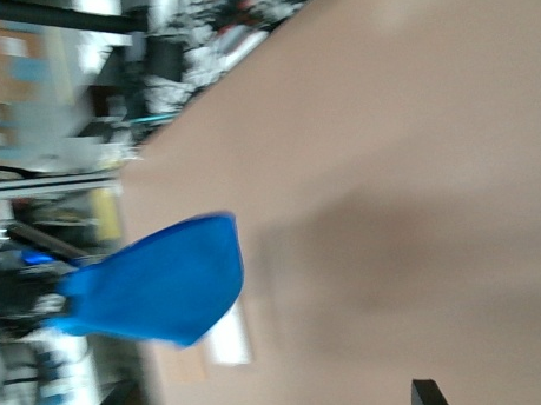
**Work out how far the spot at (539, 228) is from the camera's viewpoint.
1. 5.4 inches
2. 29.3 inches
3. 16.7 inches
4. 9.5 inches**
3. 16.7 inches

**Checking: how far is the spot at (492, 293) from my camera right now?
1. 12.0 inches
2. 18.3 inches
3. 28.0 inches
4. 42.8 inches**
2. 18.3 inches

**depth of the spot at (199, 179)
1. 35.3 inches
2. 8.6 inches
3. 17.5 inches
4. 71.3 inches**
1. 35.3 inches

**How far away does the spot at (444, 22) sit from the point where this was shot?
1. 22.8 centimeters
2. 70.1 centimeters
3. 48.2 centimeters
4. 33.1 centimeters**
3. 48.2 centimeters

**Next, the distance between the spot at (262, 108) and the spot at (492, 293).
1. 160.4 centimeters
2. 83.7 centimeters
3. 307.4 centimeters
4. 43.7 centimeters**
4. 43.7 centimeters

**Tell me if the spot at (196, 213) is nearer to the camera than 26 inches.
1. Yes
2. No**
2. No

